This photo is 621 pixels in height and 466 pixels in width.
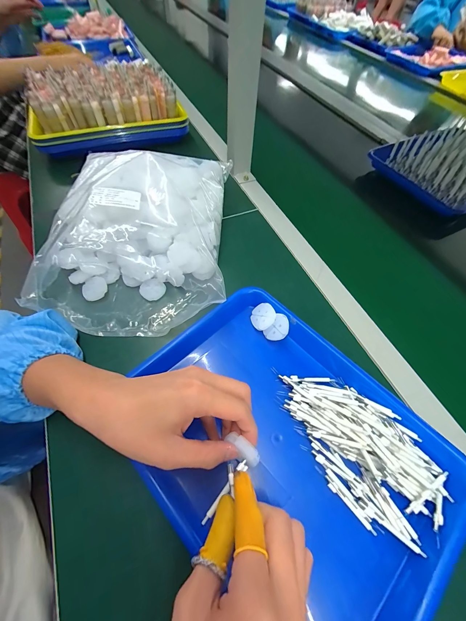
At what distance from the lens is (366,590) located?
22.6 cm

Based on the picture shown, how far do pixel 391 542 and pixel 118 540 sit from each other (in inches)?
10.20

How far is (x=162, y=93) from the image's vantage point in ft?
1.877

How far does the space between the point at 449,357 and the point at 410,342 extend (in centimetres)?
9.4

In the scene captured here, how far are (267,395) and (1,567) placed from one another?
14.26 inches

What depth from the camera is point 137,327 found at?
350mm

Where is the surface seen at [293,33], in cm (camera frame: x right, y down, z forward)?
(37.6, -171.4, 158.1)

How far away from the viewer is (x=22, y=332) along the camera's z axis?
280 millimetres

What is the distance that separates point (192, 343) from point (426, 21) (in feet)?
5.352

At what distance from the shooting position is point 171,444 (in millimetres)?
203

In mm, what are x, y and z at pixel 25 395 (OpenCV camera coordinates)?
(-206, 84, 255)

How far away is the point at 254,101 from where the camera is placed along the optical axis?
0.450m

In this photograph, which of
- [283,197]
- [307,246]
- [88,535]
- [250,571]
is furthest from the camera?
[283,197]

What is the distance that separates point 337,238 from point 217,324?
1.887 ft

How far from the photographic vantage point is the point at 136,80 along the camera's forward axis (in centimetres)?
63.7

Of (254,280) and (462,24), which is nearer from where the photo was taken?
(254,280)

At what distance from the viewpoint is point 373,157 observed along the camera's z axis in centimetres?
57.3

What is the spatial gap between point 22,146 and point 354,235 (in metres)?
1.288

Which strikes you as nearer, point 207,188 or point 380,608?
point 380,608

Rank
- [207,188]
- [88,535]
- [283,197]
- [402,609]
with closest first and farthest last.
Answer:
[402,609]
[88,535]
[207,188]
[283,197]

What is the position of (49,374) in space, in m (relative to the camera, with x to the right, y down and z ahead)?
(-0.177, 0.062, 0.248)

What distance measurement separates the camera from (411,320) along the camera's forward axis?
74.4 centimetres

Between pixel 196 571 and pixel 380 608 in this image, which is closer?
pixel 196 571
